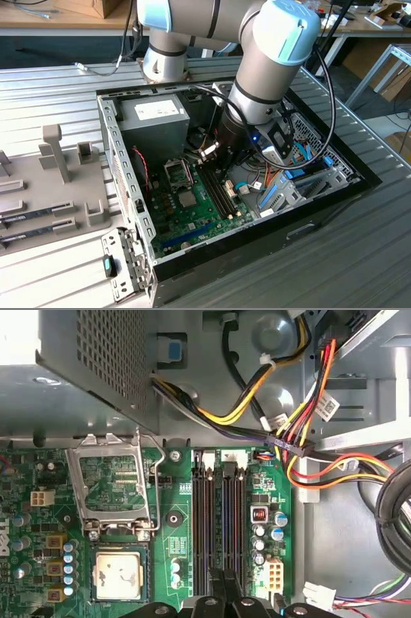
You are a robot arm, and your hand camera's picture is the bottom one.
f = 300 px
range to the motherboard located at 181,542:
20.6 cm
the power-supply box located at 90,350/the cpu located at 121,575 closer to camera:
The power-supply box
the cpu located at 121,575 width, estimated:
3.4 cm
